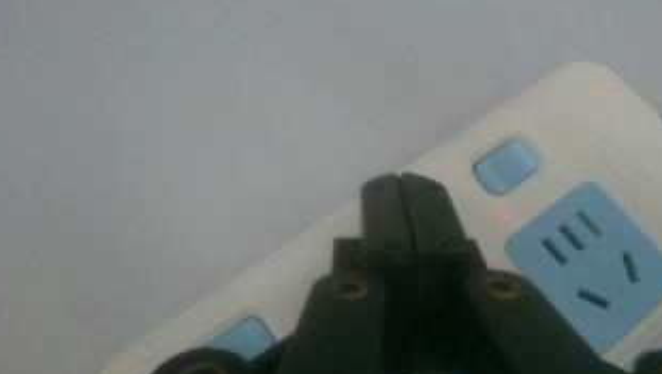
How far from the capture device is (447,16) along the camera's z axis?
18.5 centimetres

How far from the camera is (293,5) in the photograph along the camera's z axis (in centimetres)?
18.6

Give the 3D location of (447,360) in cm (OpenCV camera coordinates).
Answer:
(2.0, 3.0, 8.0)

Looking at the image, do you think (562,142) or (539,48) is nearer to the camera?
(562,142)

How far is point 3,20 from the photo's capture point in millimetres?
183

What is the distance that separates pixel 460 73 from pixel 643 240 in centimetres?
8.7

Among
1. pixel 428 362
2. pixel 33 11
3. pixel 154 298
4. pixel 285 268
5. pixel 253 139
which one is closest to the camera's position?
pixel 428 362

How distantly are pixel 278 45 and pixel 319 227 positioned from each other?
3.51 inches

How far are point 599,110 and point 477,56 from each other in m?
0.06

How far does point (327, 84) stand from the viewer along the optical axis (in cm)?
17.2

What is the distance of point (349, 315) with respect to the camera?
65mm

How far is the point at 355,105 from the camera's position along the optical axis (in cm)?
16.9

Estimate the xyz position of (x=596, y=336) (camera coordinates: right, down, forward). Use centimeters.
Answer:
(6.4, 3.6, 10.8)

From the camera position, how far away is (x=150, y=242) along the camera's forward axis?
14.9 cm

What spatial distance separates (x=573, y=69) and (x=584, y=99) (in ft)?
0.04

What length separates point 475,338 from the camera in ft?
0.22

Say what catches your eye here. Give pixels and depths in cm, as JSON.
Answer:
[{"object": "white power strip", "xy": [590, 204], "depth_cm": 12.1}, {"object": "small red light", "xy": [500, 216], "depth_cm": 12.0}]

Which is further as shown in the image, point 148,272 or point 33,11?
point 33,11
